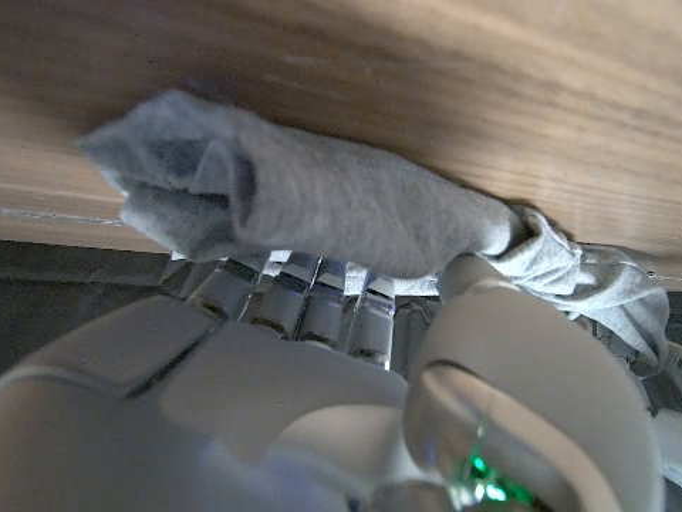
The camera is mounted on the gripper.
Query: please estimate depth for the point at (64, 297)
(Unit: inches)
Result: approximately 17.9 inches
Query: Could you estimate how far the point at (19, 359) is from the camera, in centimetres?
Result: approximately 43.0 centimetres
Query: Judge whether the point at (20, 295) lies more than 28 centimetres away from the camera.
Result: yes
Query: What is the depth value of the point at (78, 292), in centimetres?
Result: approximately 45.9 centimetres
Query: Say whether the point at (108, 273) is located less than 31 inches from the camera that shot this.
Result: yes
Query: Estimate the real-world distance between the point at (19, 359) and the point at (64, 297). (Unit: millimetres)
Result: approximately 88 millimetres
